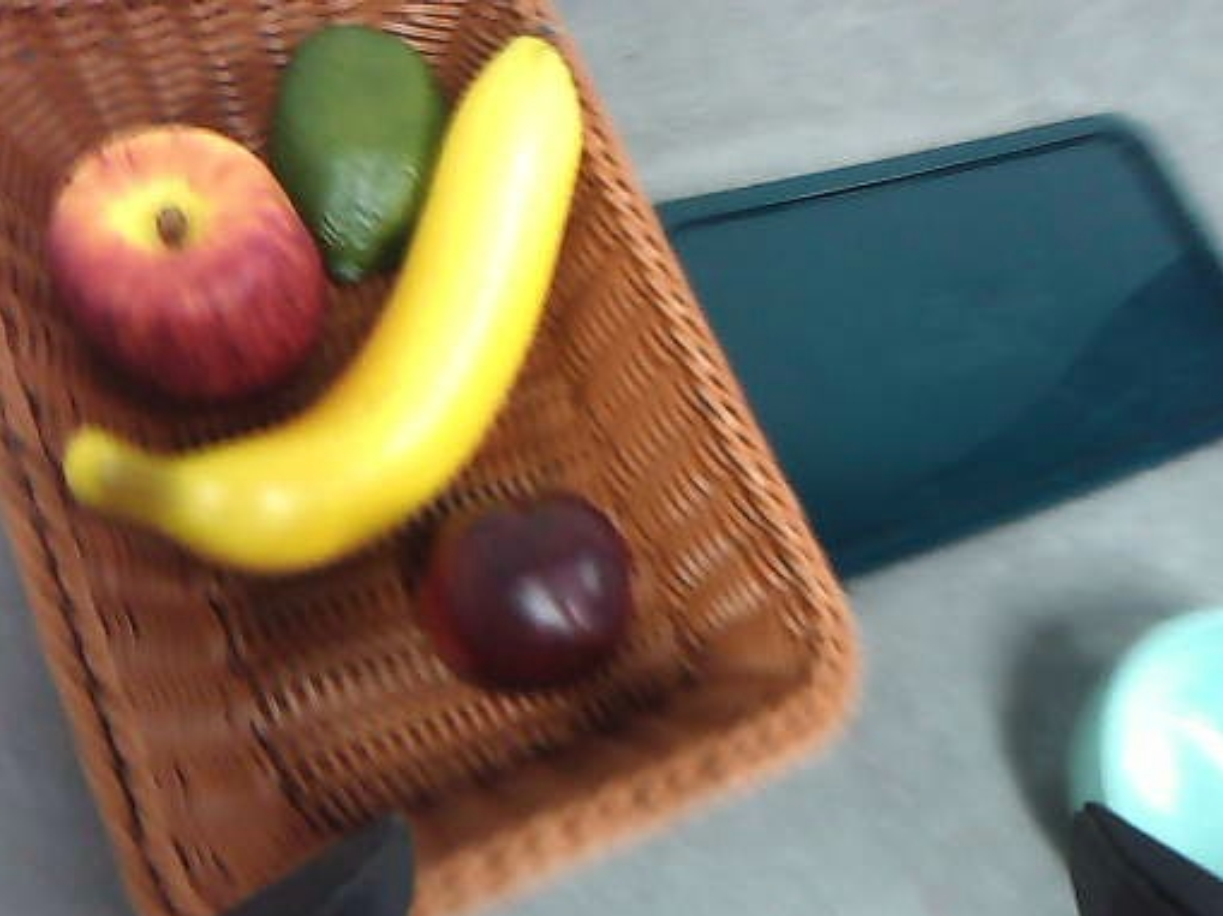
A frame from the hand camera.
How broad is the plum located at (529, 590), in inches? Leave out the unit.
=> 2.3
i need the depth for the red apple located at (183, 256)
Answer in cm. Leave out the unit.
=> 29.0
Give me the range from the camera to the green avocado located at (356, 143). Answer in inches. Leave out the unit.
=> 13.1
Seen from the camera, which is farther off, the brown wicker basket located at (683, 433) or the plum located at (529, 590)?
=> brown wicker basket
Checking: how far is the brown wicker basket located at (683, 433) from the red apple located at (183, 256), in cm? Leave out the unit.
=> 14.6
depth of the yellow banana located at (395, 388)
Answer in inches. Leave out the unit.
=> 12.5
